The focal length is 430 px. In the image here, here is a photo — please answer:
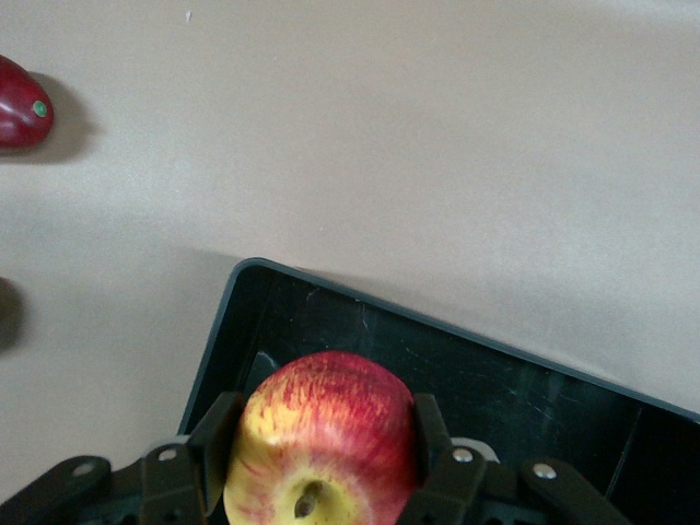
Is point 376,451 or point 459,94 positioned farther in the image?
point 459,94

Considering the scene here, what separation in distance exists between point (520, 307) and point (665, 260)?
11.7 centimetres

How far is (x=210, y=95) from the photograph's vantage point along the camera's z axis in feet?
0.987

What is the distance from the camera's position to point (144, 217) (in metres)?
0.307

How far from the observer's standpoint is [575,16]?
0.303 metres

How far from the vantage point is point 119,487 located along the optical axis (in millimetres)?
106

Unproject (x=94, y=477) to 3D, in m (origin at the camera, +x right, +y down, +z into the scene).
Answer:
(-0.063, 0.051, 0.103)

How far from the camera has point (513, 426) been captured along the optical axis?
0.323 meters

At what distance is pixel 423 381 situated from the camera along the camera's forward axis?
12.54 inches

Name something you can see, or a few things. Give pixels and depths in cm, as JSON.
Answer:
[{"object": "apple", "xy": [323, 438], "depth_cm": 12.5}]

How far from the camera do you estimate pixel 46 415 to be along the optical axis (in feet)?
1.034

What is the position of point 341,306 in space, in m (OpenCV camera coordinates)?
(-0.009, 0.029, 0.313)

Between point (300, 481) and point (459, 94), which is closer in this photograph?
point (300, 481)

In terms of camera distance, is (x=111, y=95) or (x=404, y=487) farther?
(x=111, y=95)

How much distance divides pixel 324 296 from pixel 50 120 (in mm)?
216

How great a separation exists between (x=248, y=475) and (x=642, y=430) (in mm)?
325

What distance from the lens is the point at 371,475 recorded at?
124 millimetres

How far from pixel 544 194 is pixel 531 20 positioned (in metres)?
0.125
